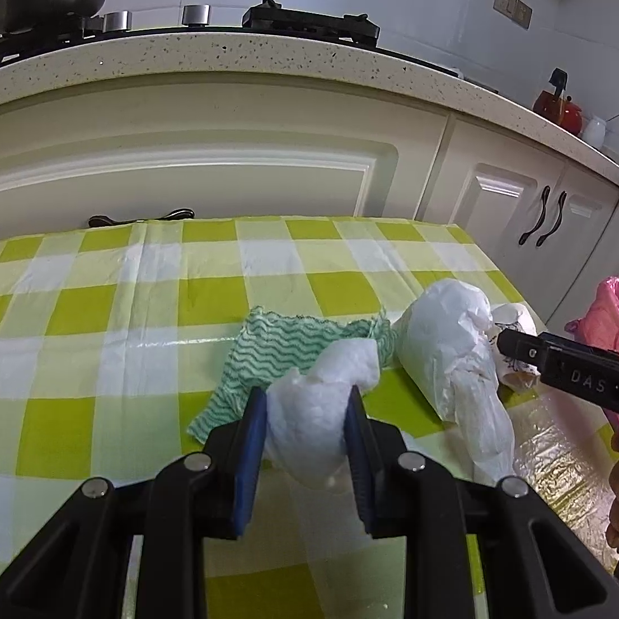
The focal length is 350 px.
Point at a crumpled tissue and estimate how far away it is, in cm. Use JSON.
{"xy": [315, 409], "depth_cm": 10.9}
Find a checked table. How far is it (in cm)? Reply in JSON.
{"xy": [72, 348], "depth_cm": 21.3}
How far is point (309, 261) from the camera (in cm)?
32.9
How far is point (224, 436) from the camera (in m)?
0.09
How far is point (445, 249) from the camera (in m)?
0.40
